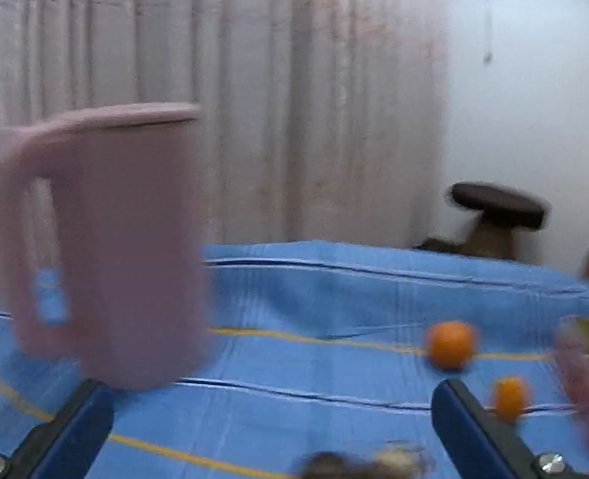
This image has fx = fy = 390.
For this photo, is pixel (18, 228) or pixel (400, 288) closer to the camera?
pixel (18, 228)
For this photo, is pixel (557, 89) or pixel (223, 15) closer to the camera?
pixel (223, 15)
For this photo, is pixel (91, 262) or pixel (520, 342) closer to the camera?
pixel (91, 262)
Say the depth of pixel (136, 252).
247 millimetres
distance from pixel (557, 89) to pixel (400, 288)?
2408 millimetres
